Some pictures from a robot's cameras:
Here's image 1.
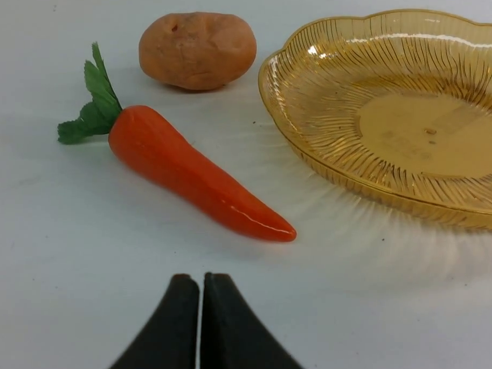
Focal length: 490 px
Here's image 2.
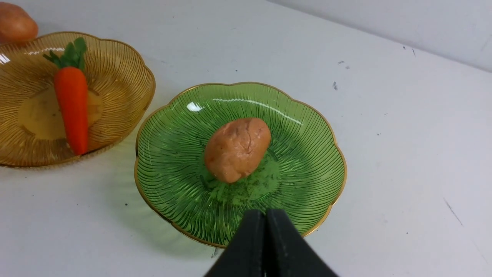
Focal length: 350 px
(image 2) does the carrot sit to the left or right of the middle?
left
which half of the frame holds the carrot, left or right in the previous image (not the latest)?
left
